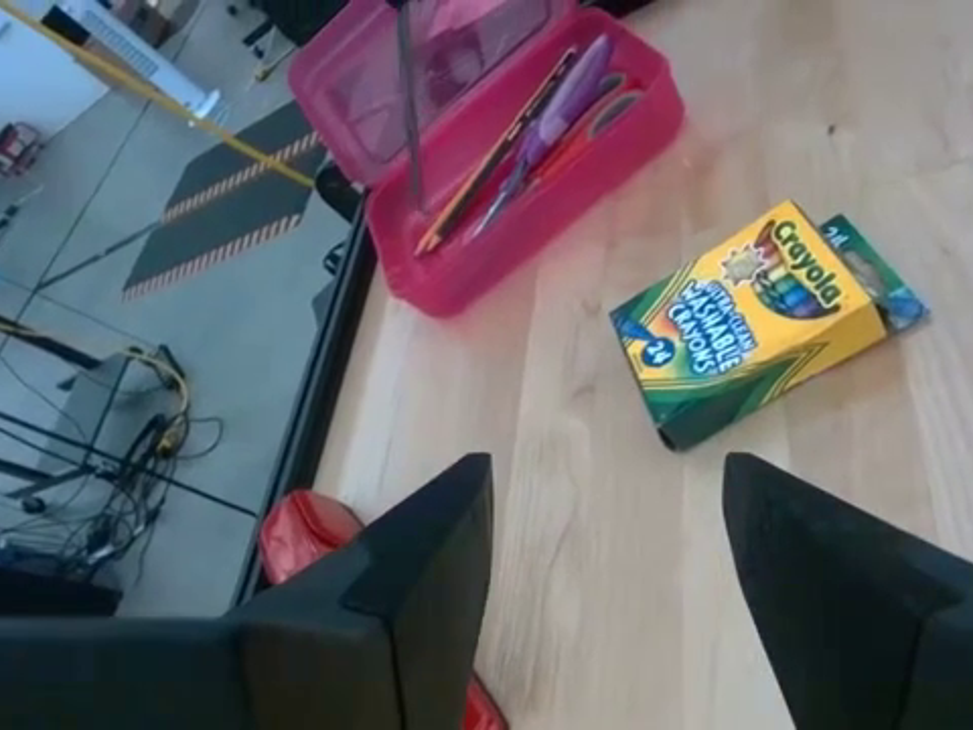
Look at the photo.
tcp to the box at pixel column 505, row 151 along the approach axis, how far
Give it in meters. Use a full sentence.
Ignoring sideways offset, the box at pixel column 505, row 151 is ahead of the fingertips along the gripper's pointing direction by 0.378 m.
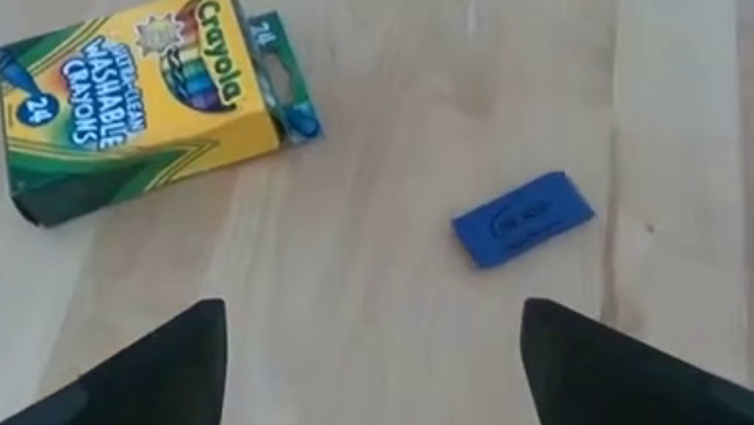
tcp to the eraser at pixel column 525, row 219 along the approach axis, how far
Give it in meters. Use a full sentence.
Ignoring sideways offset, the eraser at pixel column 525, row 219 is ahead of the fingertips along the gripper's pointing direction by 0.117 m.
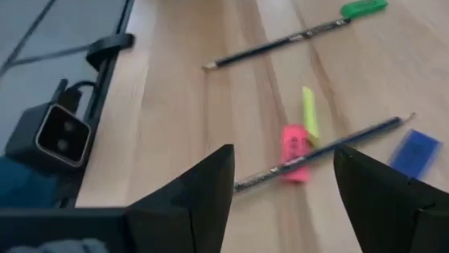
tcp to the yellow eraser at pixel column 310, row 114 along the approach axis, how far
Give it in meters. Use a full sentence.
Ignoring sideways offset, the yellow eraser at pixel column 310, row 114 is ahead of the fingertips along the gripper's pointing direction by 0.101 m.
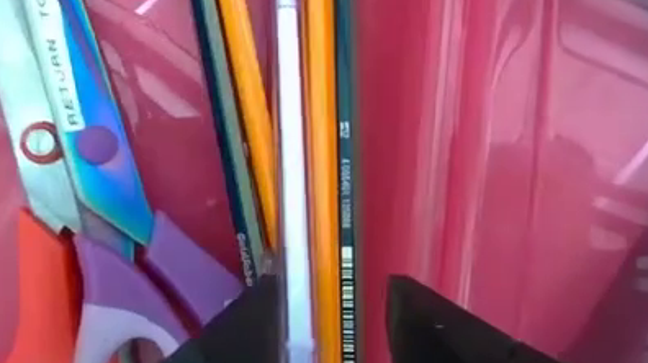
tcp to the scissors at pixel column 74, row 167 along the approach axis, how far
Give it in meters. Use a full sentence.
Ignoring sideways offset, the scissors at pixel column 74, row 167 is ahead of the fingertips along the gripper's pointing direction by 0.031 m.
